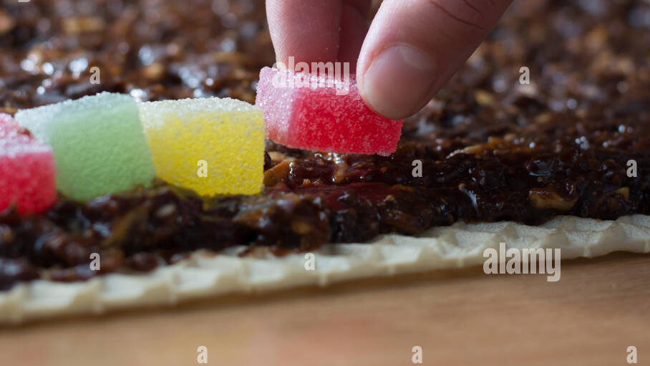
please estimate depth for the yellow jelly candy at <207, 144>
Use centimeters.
About 30.8 centimeters

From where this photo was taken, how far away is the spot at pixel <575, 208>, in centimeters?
About 33.3 centimeters

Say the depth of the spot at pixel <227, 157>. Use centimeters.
About 31.0 centimeters

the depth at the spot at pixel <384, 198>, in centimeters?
About 31.9 centimeters

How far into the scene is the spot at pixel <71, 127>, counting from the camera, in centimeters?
About 29.7 centimeters

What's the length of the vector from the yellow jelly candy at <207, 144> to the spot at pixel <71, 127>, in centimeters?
About 2.7 centimeters

